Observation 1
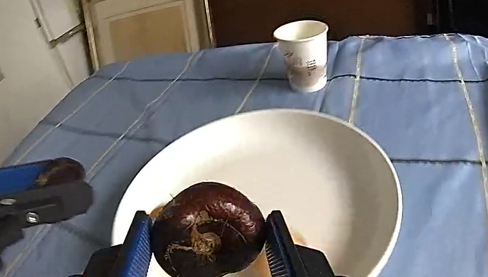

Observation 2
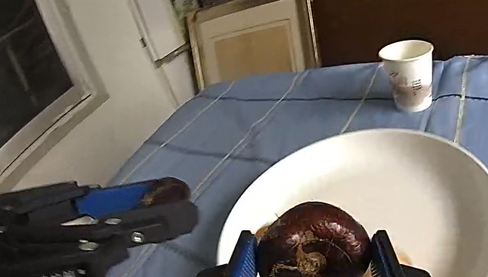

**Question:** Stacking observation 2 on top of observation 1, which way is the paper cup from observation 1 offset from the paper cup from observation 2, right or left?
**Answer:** left

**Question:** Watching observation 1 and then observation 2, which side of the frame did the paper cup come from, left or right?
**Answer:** left

